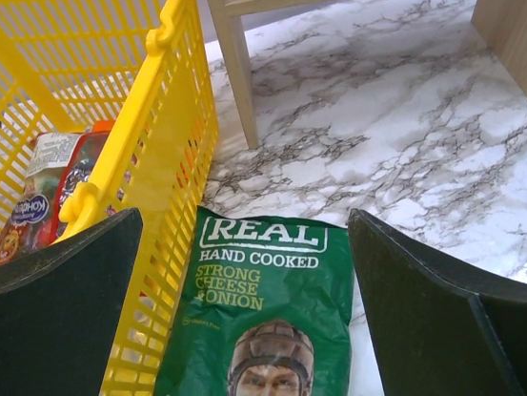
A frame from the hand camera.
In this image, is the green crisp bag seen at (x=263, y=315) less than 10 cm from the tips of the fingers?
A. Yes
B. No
B
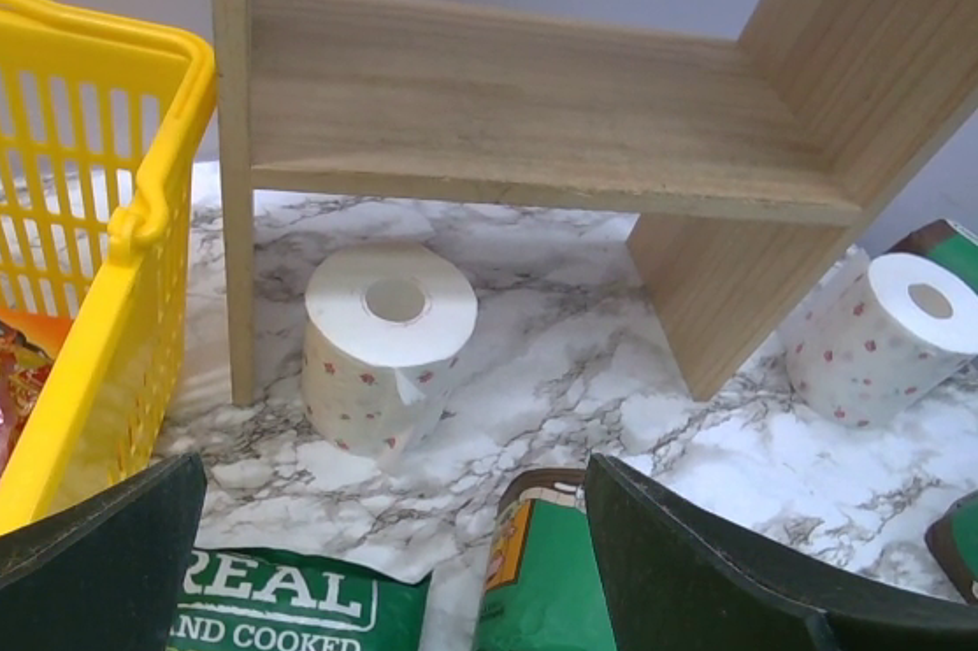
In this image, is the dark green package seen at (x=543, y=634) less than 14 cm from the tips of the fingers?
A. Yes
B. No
B
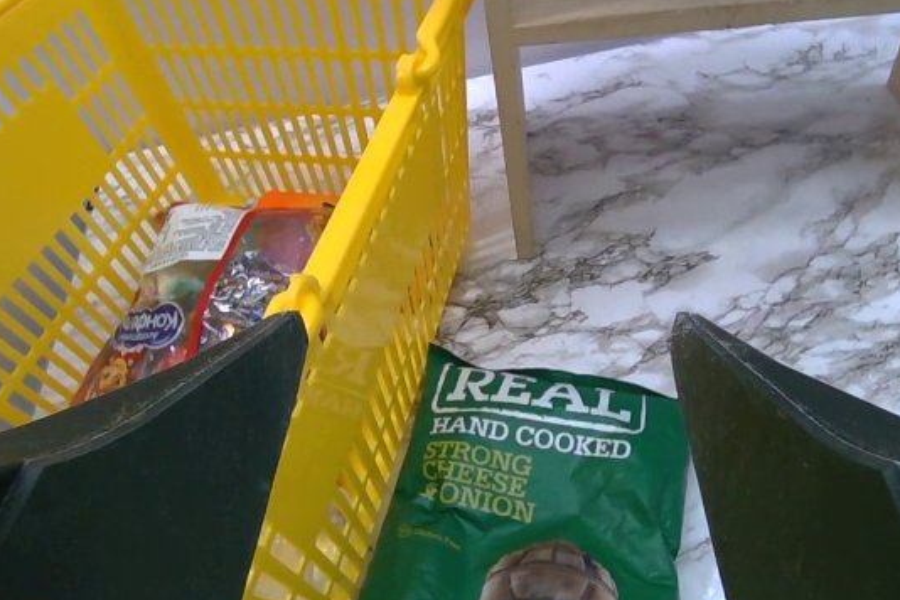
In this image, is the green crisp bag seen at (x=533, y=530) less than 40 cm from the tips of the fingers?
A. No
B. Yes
B
